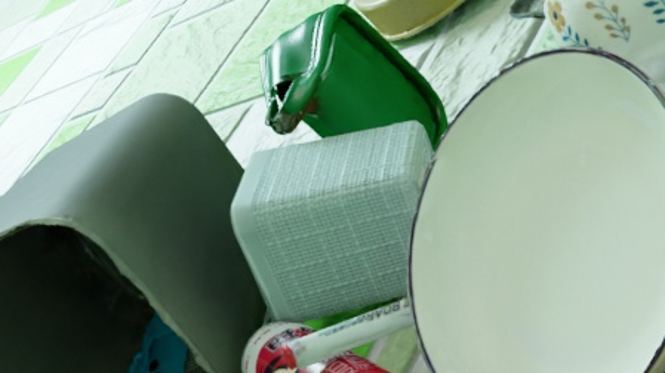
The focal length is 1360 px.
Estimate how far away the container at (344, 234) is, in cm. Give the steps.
Endpoints: (230, 214), (415, 214)
Actual size ~ 11.2 cm
Size in the image = 415 - 230 = 185 px
Depth = focal length * actual size / size in the image = 1360 * 11.2 / 185 = 82.3 cm
